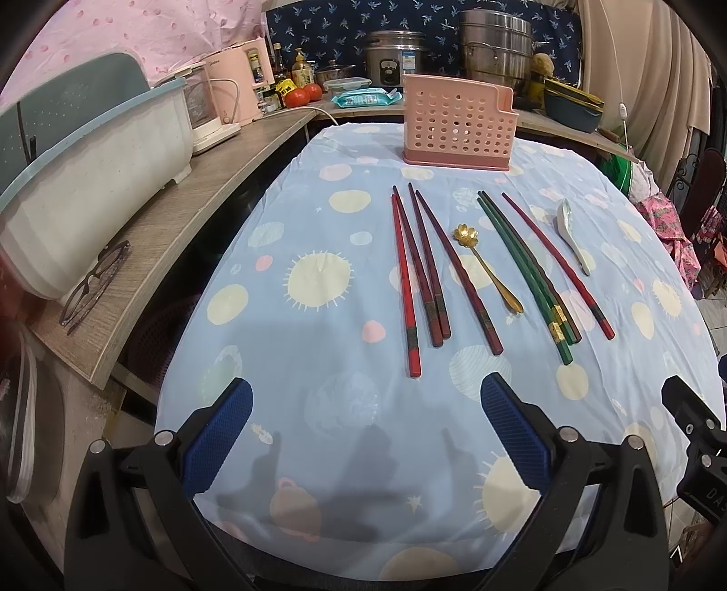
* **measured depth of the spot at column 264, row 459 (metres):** 0.154
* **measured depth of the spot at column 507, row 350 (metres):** 0.195
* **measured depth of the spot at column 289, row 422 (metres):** 0.172
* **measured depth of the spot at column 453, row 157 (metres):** 0.389
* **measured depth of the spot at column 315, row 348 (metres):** 0.209
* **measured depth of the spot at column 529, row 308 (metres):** 0.218
